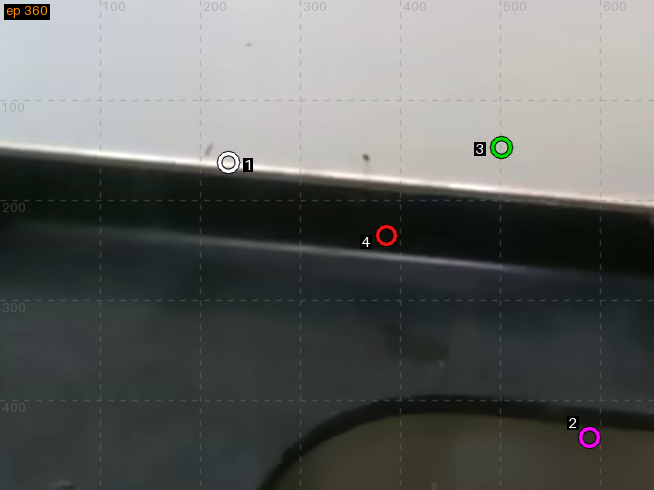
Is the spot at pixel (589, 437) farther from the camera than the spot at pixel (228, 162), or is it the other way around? I think the spot at pixel (228, 162).
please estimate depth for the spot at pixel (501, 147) Roughly 478 mm.
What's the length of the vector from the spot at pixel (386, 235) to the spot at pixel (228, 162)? Estimated: 110 mm.
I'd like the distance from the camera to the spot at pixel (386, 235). It's about 501 mm away.
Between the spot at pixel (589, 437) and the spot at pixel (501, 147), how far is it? 191 mm
